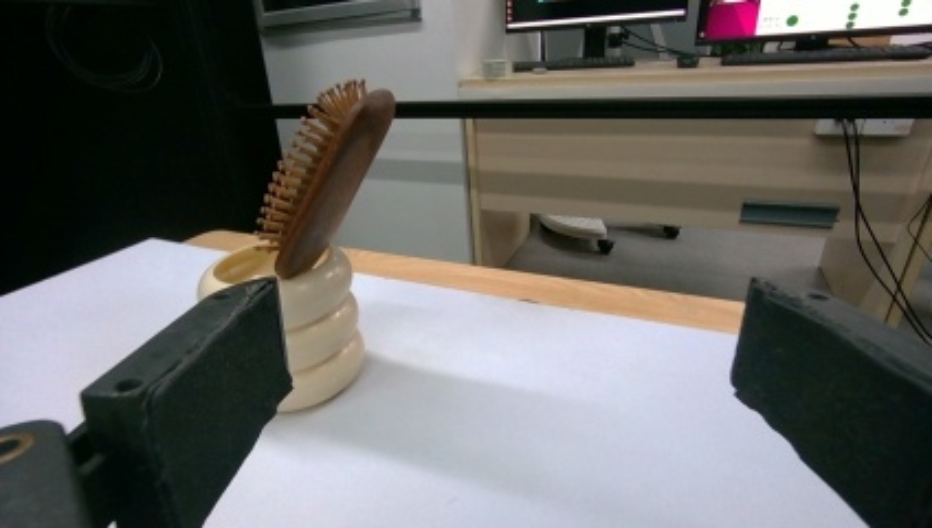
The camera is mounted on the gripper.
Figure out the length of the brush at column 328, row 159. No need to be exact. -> 116 millimetres.
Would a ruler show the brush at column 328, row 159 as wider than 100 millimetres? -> No.
